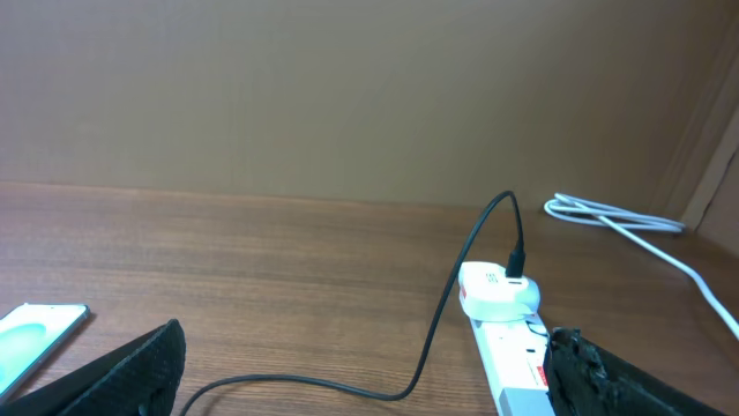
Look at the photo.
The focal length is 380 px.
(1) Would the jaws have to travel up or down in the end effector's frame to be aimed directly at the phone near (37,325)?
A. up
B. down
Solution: B. down
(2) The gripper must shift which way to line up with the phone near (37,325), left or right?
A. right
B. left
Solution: B. left
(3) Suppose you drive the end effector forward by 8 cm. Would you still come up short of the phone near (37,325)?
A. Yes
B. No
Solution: A. Yes
